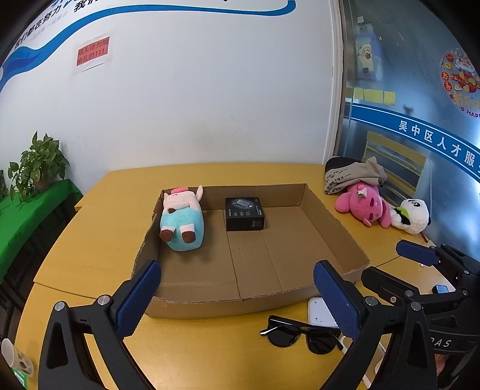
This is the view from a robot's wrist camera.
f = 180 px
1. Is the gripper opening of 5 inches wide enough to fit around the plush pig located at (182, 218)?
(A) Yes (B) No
A
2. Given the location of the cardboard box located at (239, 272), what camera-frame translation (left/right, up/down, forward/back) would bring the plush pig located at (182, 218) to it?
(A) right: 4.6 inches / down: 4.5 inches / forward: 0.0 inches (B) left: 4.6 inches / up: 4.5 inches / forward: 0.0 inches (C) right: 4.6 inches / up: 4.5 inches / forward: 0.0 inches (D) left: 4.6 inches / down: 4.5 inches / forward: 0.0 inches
A
